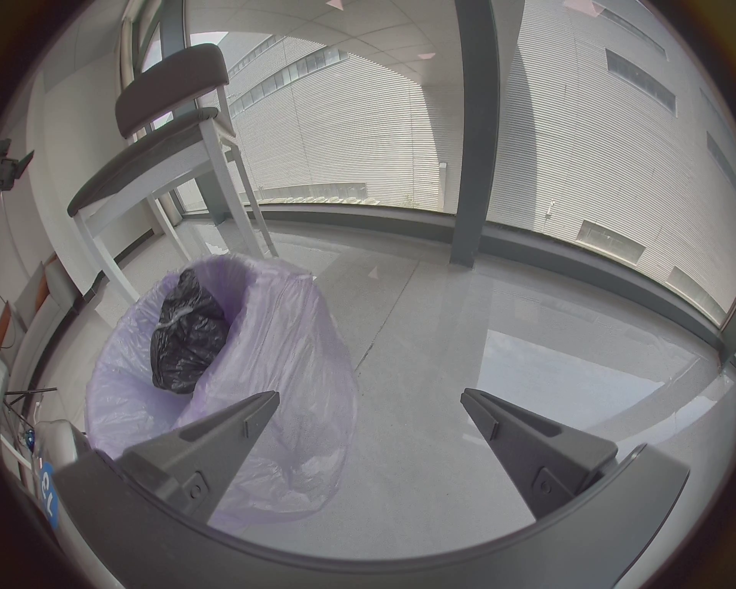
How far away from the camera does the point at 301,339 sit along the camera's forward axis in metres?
0.15

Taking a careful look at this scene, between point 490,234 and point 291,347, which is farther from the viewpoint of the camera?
point 490,234

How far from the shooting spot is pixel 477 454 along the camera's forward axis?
0.20 meters

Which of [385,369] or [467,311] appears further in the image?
[467,311]

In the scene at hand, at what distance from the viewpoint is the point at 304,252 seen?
640 millimetres

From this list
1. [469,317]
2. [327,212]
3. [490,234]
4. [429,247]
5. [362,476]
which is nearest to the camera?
[362,476]

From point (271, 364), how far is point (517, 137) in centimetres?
63.5

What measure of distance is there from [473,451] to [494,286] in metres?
0.35

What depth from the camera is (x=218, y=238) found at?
916mm

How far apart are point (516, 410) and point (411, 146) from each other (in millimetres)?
634

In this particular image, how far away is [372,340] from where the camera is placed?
1.211ft

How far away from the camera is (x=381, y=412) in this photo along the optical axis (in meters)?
0.28

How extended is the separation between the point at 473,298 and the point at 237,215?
515mm

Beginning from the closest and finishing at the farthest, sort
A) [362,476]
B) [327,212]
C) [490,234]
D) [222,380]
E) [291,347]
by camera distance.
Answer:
1. [222,380]
2. [291,347]
3. [362,476]
4. [490,234]
5. [327,212]

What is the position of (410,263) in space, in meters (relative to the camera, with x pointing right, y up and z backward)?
(0.115, 0.086, -0.521)

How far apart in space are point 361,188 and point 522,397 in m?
0.73

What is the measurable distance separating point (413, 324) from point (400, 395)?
0.14 m

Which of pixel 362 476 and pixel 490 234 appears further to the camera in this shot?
pixel 490 234

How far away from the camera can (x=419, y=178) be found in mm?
534

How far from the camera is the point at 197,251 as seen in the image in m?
0.85

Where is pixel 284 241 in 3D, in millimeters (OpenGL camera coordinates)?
(-325, 212, -732)

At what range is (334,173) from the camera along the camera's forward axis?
66.0 cm

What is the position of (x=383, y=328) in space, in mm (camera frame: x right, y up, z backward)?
(32, -64, -384)
